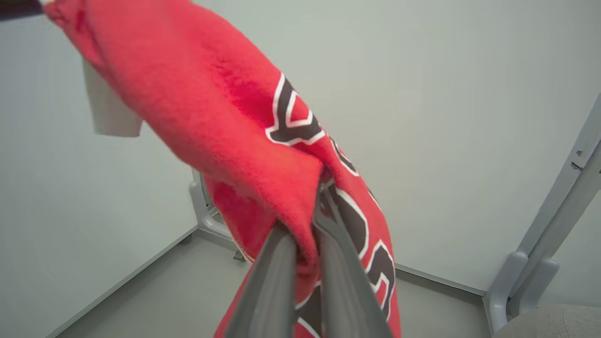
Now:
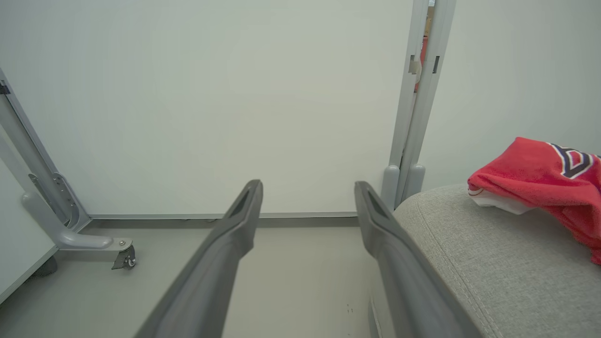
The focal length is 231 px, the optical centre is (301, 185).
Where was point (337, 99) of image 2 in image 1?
[479, 174]
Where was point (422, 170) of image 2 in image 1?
[556, 267]
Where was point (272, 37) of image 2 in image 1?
[431, 110]
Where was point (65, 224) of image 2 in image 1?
[207, 210]
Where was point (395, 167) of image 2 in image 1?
[523, 255]
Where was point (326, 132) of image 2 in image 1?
[456, 200]
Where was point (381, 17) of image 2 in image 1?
[553, 110]
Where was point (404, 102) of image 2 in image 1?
[555, 194]
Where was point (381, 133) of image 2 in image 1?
[518, 217]
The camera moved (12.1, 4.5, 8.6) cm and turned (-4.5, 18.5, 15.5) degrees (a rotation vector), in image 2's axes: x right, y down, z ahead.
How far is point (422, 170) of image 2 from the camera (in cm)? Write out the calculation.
Match in image 1: (556, 267)
Lens distortion: too large to triangulate
Depth ≈ 63.7 cm
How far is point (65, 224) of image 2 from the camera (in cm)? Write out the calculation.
Match in image 1: (207, 210)
Lens distortion: too large to triangulate
Depth ≈ 69.6 cm
